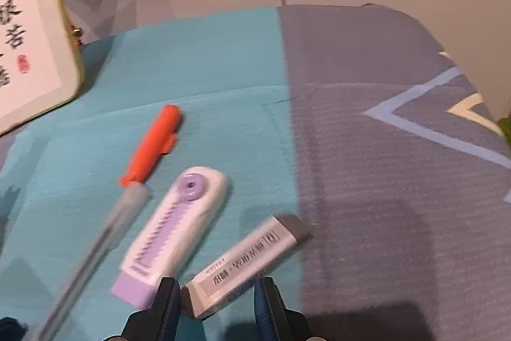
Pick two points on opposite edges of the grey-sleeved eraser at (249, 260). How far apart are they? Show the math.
Real span ≈ 6.6 cm
Edges: (186, 310), (301, 220)
Span in the image = √((301 - 186)² + (310 - 220)²) = 146 px
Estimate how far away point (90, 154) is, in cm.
20.6
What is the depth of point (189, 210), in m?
0.143
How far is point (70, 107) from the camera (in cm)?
25.6
